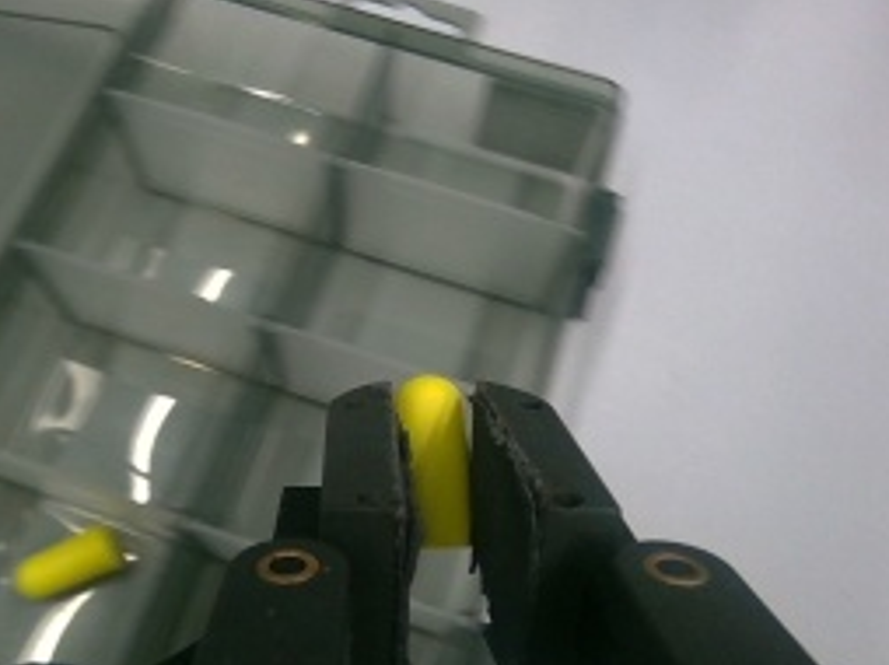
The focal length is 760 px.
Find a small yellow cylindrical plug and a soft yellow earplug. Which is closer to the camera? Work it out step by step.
Small yellow cylindrical plug: at (71, 565), depth ≈ 18.4 cm
Soft yellow earplug: at (432, 407), depth ≈ 9.8 cm
Comparison: 9.8 < 18.4
Answer: soft yellow earplug
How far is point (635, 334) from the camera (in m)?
0.225
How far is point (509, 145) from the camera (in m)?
0.231
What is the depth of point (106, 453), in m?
0.205
